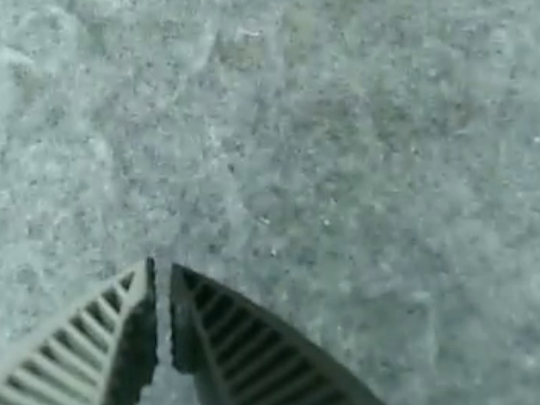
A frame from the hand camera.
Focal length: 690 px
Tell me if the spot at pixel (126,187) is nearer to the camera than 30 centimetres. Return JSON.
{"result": true}
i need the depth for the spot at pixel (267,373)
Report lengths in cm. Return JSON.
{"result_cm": 10.2}
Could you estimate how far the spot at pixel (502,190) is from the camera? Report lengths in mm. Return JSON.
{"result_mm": 168}
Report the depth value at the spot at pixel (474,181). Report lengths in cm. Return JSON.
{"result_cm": 16.7}
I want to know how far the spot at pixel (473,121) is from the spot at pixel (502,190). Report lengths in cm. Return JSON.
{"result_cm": 1.8}
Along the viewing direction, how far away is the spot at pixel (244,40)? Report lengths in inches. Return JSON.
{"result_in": 6.6}
